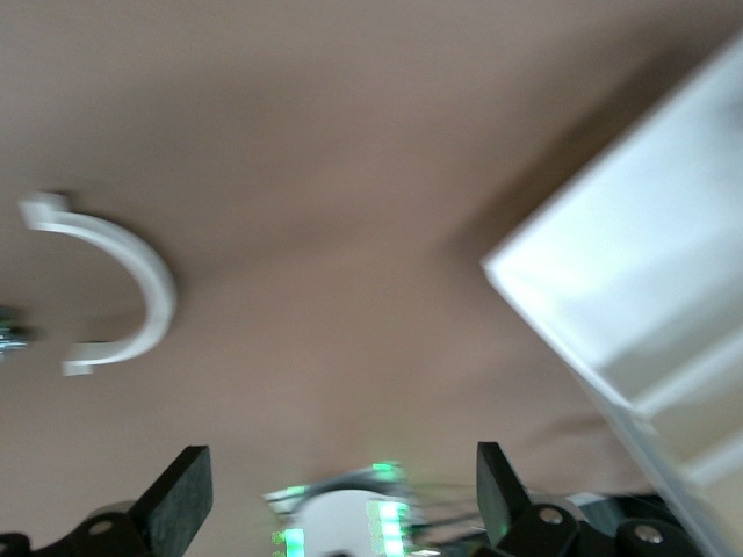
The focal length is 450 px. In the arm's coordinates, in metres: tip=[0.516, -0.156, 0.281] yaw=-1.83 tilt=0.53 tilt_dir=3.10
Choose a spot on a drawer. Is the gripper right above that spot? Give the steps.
Drawer: pixel (650, 290)
Where the gripper would land: (320, 174)
Gap right in the image ≈ 0.335 m
Gap up in the image ≈ -0.136 m
Image right, in the arm's axes = (cos(yaw), sin(yaw)) = (cos(-1.83), sin(-1.83)) = (-0.256, -0.967)
Image up, in the arm's axes = (-sin(yaw), cos(yaw)) = (0.967, -0.256)
Move = gap right × image right + gap up × image up = 0.335 × (-0.256, -0.967) + (-0.136) × (0.967, -0.256) = (-0.217, -0.289) m
New position = tip + move = (0.516, -0.156) + (-0.217, -0.289) = (0.299, -0.445) m
Distance to move = √((-0.217)² + (-0.289)²) = 0.361 m
Lined up (within 0.02 m)? 0.361 ≥ 0.02, so no
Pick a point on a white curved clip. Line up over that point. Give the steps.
White curved clip: pixel (159, 290)
Where the gripper would land: (320, 174)
Gap right in the image ≈ -0.161 m
Gap up in the image ≈ -0.096 m
Image right, in the arm's axes = (cos(yaw), sin(yaw)) = (cos(-1.83), sin(-1.83)) = (-0.256, -0.967)
Image up, in the arm's axes = (-sin(yaw), cos(yaw)) = (0.967, -0.256)
Move = gap right × image right + gap up × image up = -0.161 × (-0.256, -0.967) + (-0.096) × (0.967, -0.256) = (-0.052, 0.180) m
New position = tip + move = (0.516, -0.156) + (-0.052, 0.180) = (0.464, 0.024) m
Distance to move = √((-0.052)² + 0.180²) = 0.187 m
Lined up already (within 0.02 m)? 0.187 ≥ 0.02, so no
